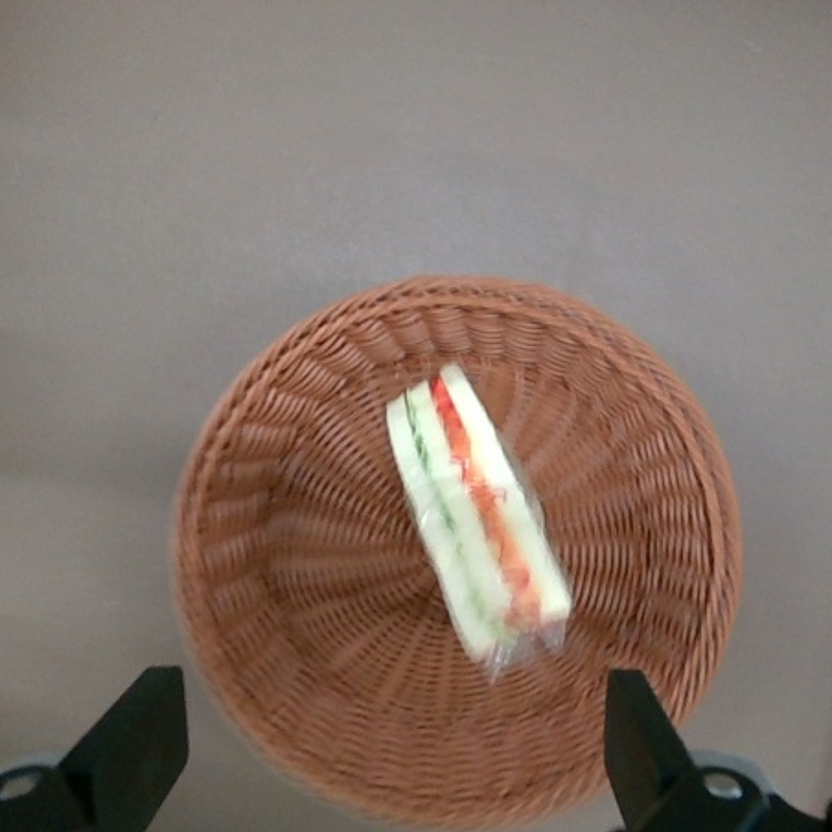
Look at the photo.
Q: Estimate the sandwich's real width, not how big it looks in the image.
A. 1.3 inches
B. 2.2 inches
A: B
Q: Which one is more distant from the lens: the sandwich or the round reddish-brown basket?
A. the round reddish-brown basket
B. the sandwich
A: A
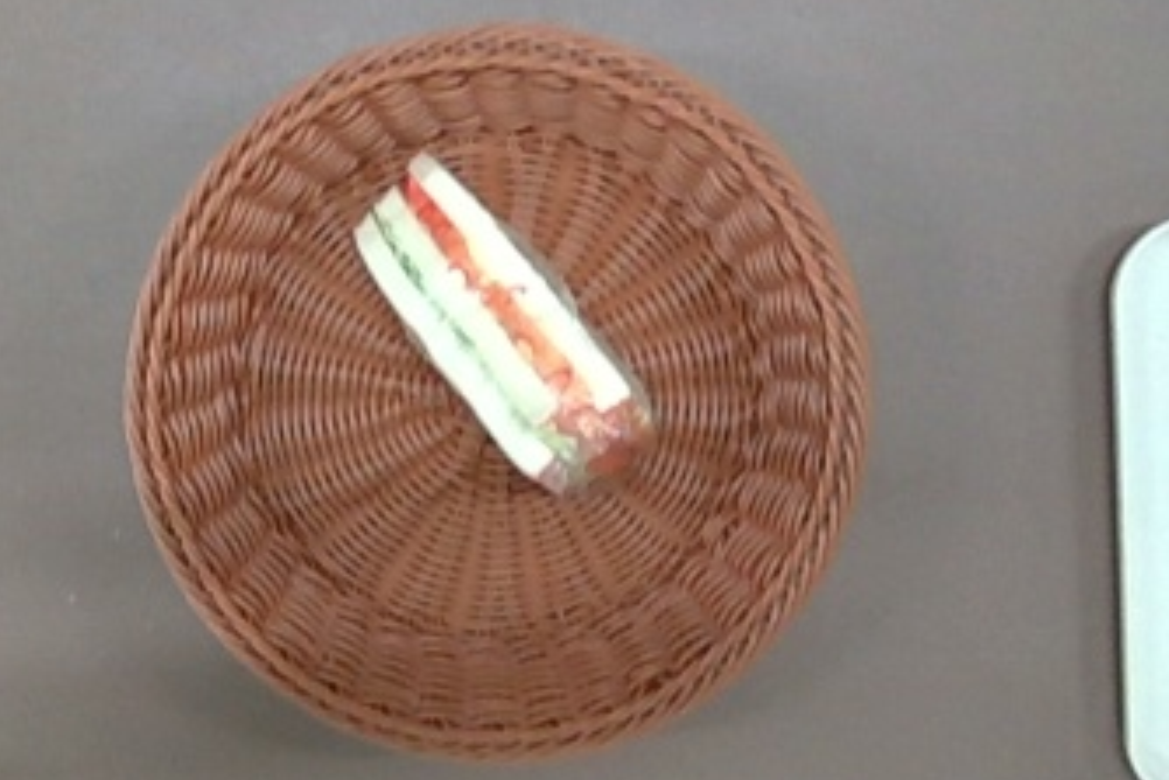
Q: Estimate the round reddish-brown wicker basket's real width, not how big it looks in the image.
A. 11.4 inches
B. 3.1 inches
C. 5.9 inches
D. 1.6 inches
A: A
Q: Which one is more distant from the lens: the sandwich or the round reddish-brown wicker basket?
A. the round reddish-brown wicker basket
B. the sandwich
A: A
